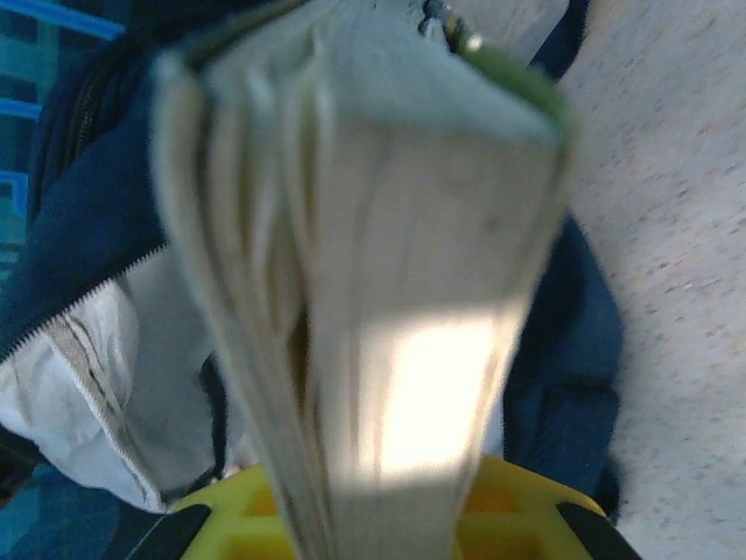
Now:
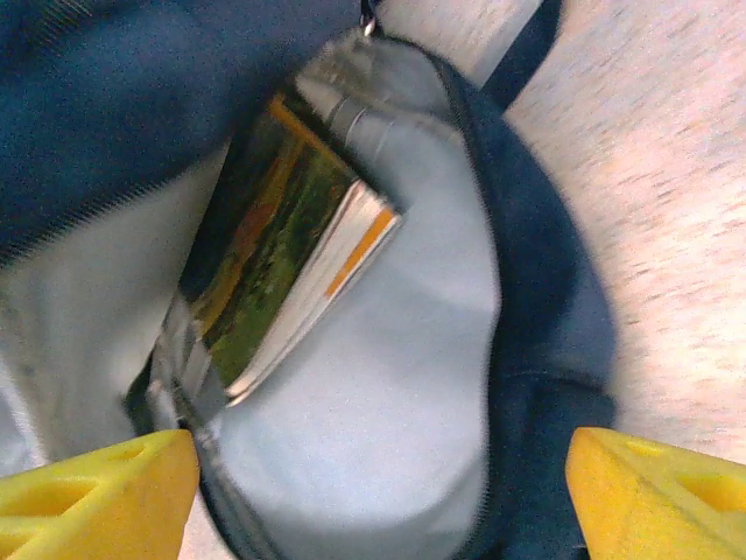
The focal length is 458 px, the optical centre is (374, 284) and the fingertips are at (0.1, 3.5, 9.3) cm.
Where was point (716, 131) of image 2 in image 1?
[731, 133]
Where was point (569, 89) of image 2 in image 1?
[597, 87]
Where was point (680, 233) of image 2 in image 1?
[696, 230]
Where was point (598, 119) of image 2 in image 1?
[623, 119]
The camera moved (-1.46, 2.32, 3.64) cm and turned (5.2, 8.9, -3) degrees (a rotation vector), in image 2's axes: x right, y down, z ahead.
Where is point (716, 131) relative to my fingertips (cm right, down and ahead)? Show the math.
Same point in image 1: (731, 133)
Lens distortion: small
Corrected for the turn = (731, 133) rotated by (-5.2, -8.9, 3) degrees = (627, 205)
Parallax in x = 627 − 716 = -89 px
Pixels from centre = 627 − 374 = 253 px
Depth = (focal length × move right − pixels from centre × move ahead) / parallax = (458 × (-1.46) − 253 × 3.64) / (-89) = (-668.68 − 920.92) / (-89) = -1589.6 / (-89) = 17.9 cm
Right of the camera ≈ 13.5 cm
Down from the camera ≈ -6.1 cm
Offset = (right, down, depth) − fingertips = (13.5, -6.1, 17.9) − (0.1, 3.5, 9.3) = (13.4, -9.6, 8.6) cm
If I closed now, would that point be between the fingertips? no
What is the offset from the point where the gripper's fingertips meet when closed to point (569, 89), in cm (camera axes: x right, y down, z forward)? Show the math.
Same point in image 1: (597, 87)
Lens distortion: small
Corrected for the turn = (597, 87) rotated by (-5.2, -8.9, 3) degrees = (517, 154)
Parallax in y = 154 − 89 = 65 px
Pixels from centre = 154 − 284 = -130 px
Depth = (focal length × move down − pixels from centre × move ahead) / parallax = (458 × 2.32 − (-130) × 3.64) / 65 = (1062.56 − (-473.2)) / 65 = 1535.76 / 65 = 23.6 cm
Right of the camera = (x − centre x) × depth / focal length = (569 − 374) × 23.6 / 458 = 10.0 cm
Down from the camera = (y − centre y) × depth / focal length = (89 − 284) × 23.6 / 458 = -10.0 cm
Offset = (right, down, depth) − fingertips = (10.0, -10.0, 23.6) − (0.1, 3.5, 9.3) = (9.9, -13.5, 14.3) cm
If I closed now, would that point be between the fingertips? no
